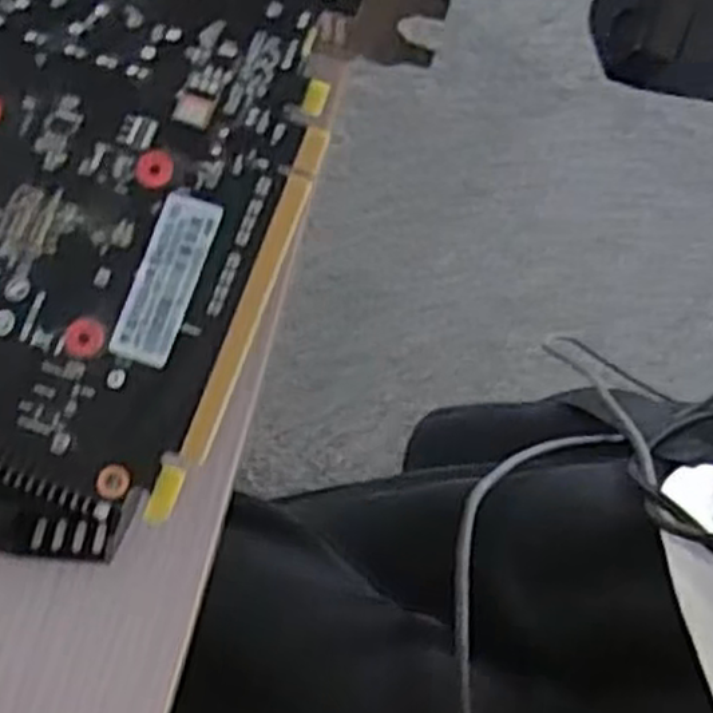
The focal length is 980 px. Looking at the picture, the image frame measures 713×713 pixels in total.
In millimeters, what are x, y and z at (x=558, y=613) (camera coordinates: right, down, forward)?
(82, 106, 403)

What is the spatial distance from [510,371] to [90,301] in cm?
89.3

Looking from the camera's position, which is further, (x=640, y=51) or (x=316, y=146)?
(x=640, y=51)

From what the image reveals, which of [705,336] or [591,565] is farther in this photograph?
[705,336]

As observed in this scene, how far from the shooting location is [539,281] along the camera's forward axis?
1124mm

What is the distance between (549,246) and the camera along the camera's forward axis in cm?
113.8

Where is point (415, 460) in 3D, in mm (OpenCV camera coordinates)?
(33, 60, 558)

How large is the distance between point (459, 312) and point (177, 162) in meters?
0.878

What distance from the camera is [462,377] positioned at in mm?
1078

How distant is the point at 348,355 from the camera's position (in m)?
1.062

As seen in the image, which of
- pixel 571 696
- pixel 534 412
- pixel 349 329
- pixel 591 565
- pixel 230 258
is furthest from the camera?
pixel 349 329

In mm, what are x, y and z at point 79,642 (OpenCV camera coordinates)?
(-67, 70, 228)

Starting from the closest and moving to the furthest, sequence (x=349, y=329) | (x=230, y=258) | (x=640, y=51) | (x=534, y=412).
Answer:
(x=230, y=258)
(x=640, y=51)
(x=534, y=412)
(x=349, y=329)

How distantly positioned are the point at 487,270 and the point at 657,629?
758mm

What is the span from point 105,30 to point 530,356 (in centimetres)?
88.4

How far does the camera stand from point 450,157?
1.165 metres

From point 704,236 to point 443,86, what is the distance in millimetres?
339

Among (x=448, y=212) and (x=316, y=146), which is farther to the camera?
(x=448, y=212)

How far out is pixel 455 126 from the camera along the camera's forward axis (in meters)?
1.183

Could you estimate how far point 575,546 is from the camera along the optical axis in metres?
0.427

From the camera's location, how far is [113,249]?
22.4 cm

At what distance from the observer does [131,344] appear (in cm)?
21.7

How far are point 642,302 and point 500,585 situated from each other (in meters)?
0.767
